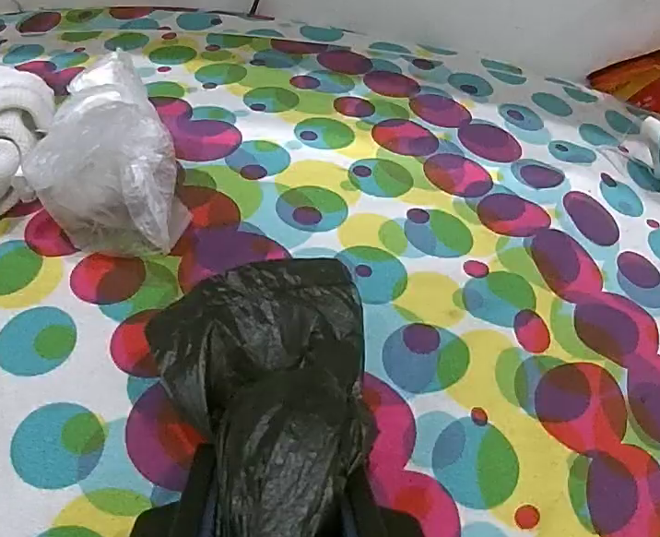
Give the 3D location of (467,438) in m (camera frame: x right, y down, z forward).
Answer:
(0.037, 0.044, 0.140)

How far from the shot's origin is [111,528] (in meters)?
0.112

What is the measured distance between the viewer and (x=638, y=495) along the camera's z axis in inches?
5.20

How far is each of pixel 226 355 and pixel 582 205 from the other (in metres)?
0.170

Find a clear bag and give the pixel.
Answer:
(107,163)

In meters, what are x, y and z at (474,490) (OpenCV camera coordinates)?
(0.037, 0.054, 0.130)

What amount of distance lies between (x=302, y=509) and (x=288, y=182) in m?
0.138

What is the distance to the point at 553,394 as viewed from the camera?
15.3cm

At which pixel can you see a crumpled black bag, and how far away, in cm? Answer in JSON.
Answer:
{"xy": [272, 403], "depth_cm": 10.2}

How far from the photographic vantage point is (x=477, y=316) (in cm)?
17.1

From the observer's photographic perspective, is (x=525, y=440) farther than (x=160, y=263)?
No

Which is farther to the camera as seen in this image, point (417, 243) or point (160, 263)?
point (417, 243)

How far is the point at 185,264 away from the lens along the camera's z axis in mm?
172

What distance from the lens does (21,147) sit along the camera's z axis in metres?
0.172

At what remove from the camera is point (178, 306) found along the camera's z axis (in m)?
0.129

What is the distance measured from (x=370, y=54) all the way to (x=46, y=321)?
221mm

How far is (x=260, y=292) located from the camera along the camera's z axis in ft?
0.428

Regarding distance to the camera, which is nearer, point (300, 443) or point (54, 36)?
point (300, 443)

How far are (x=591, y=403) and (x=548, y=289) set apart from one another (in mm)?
45
